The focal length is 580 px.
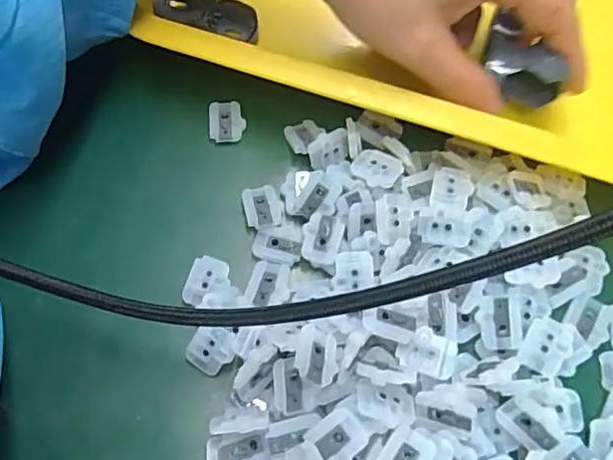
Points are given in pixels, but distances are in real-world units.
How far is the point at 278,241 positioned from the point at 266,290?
0.087 feet

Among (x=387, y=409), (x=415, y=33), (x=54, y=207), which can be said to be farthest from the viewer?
(x=54, y=207)

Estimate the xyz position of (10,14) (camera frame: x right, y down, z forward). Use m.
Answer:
(-0.102, -0.075, 0.190)

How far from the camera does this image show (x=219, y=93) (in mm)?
285

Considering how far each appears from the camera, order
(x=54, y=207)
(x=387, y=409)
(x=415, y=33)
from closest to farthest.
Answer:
(x=387, y=409) < (x=415, y=33) < (x=54, y=207)

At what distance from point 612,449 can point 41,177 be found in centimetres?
26.2

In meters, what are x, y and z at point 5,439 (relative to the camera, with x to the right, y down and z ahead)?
(-0.116, 0.081, 0.218)

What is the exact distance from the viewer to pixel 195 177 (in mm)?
272

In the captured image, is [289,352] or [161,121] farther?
[161,121]

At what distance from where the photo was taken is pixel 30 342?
231 millimetres

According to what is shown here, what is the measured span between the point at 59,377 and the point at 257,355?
0.271ft

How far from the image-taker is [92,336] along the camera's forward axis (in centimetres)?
23.5

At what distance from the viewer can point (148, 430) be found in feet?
0.74

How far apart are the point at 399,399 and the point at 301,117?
14.0 centimetres

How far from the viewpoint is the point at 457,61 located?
250mm

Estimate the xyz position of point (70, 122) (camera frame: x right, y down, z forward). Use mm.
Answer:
(-116, -52, 273)

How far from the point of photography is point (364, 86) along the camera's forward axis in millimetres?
254

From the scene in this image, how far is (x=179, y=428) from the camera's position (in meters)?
0.23

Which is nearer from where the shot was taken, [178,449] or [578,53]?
[178,449]

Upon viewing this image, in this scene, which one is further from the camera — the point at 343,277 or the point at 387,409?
the point at 343,277

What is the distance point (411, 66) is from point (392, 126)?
0.04m

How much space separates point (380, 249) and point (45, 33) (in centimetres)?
15.8

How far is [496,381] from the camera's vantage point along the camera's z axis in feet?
0.71
